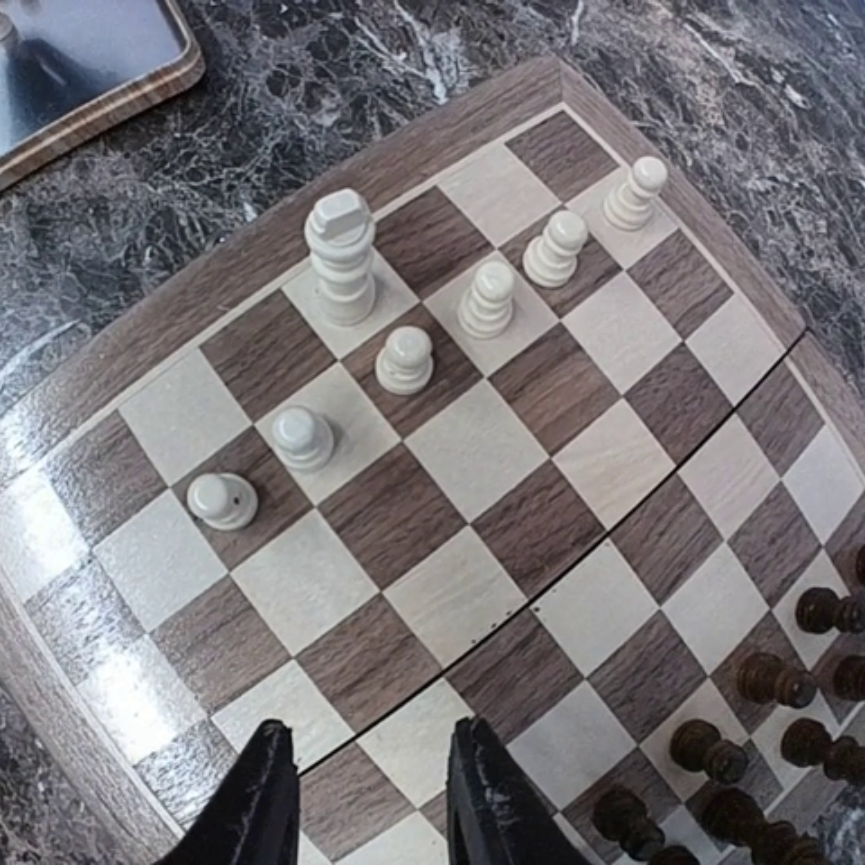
What's the left-right separation from the fingertips to the board @ (550, 545)?

right 50 millimeters

What's the along-axis gap between the gripper tips and the board @ (550, 545)?

77 millimeters

